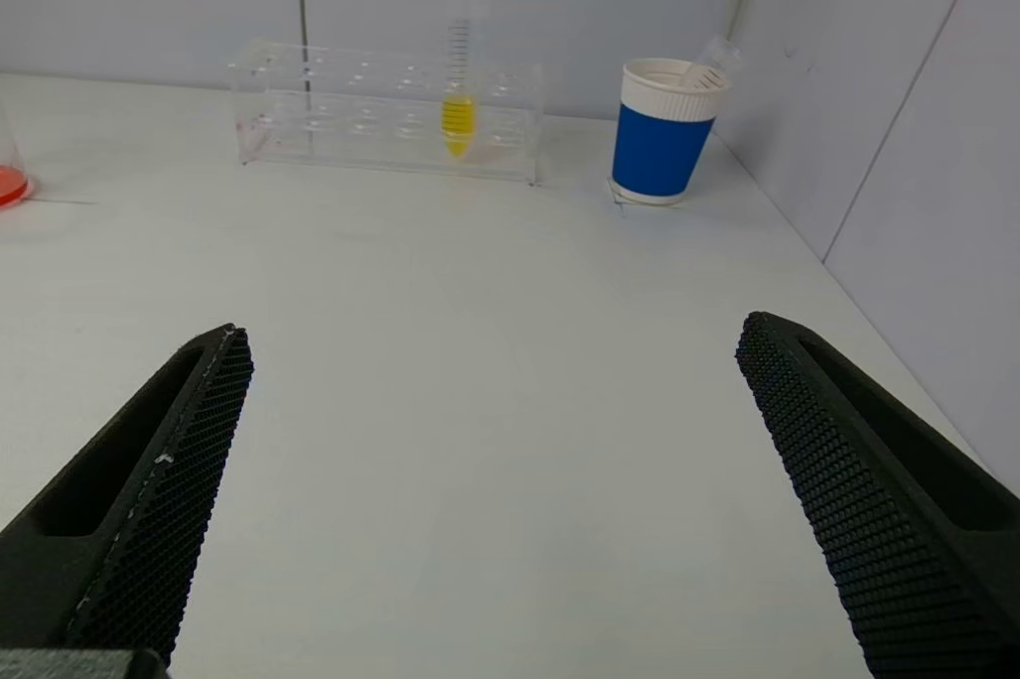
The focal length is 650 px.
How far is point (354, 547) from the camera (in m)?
0.245
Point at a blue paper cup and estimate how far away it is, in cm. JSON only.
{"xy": [666, 110], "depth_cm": 44.9}
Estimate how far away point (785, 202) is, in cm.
50.4
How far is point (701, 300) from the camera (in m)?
0.398
